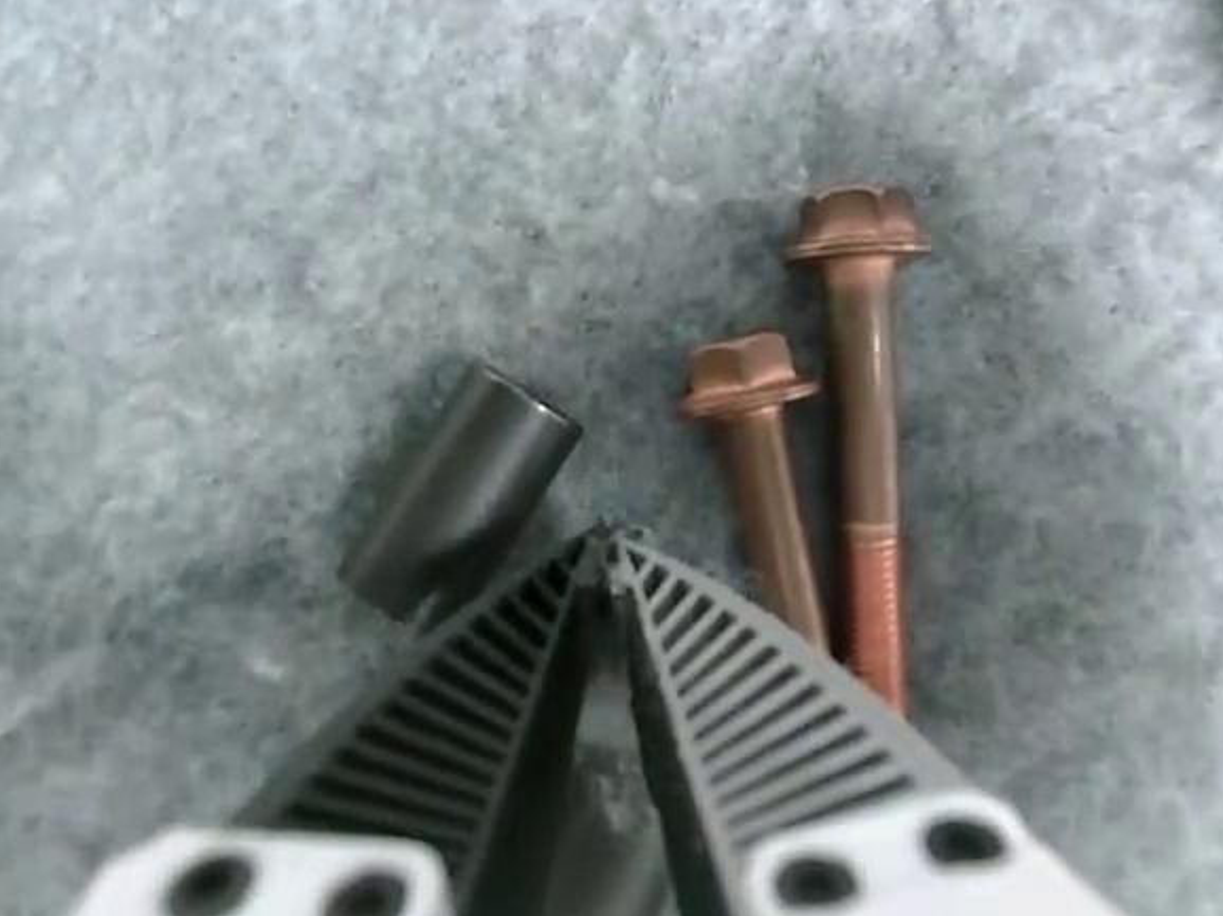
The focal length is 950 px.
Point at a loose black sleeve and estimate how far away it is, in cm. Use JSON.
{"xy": [460, 489], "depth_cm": 12.1}
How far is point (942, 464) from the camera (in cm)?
13.7
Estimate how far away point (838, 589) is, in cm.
13.5
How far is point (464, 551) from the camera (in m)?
0.122
